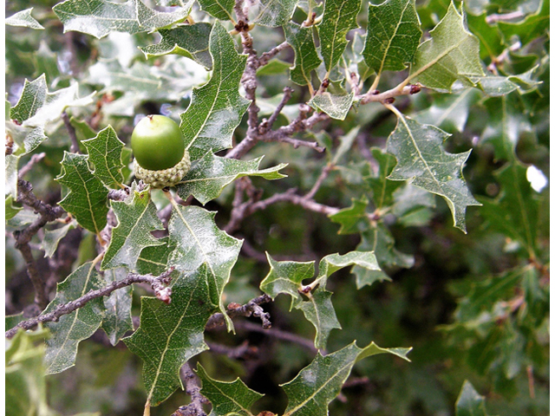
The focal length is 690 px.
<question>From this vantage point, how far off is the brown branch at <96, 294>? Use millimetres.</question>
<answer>Around 183 millimetres.</answer>
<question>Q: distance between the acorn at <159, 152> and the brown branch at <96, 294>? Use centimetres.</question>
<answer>Around 4.2 centimetres.</answer>
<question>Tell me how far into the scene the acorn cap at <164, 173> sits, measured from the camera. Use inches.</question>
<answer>Somewhere near 7.1 inches.</answer>
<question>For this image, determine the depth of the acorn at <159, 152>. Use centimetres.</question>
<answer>Somewhere near 17.4 centimetres.</answer>
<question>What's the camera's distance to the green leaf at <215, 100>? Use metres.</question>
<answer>It's 0.186 metres away.</answer>
